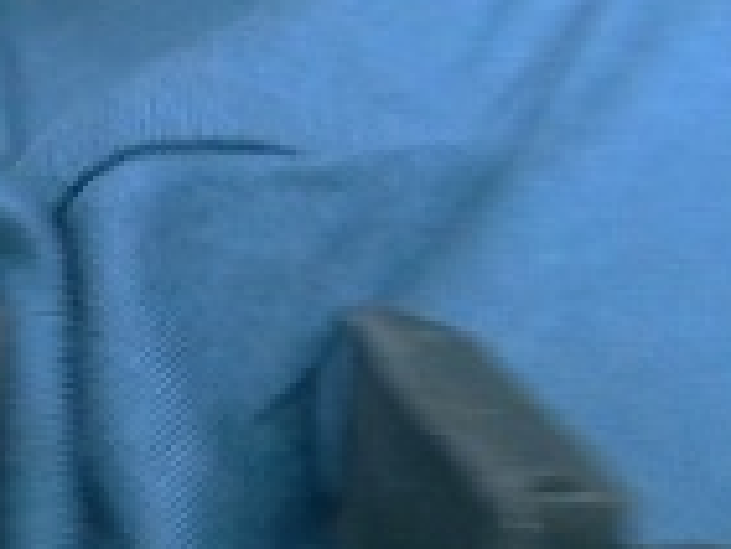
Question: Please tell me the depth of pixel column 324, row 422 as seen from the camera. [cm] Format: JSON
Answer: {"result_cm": 9.8}

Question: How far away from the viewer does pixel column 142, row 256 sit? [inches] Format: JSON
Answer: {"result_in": 3.8}

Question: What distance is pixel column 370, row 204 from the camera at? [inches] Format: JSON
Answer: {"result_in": 4.3}

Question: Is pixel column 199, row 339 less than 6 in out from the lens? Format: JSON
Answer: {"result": true}

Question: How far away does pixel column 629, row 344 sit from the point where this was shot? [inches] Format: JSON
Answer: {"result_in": 4.3}

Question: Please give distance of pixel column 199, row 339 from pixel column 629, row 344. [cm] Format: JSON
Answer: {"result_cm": 3.8}

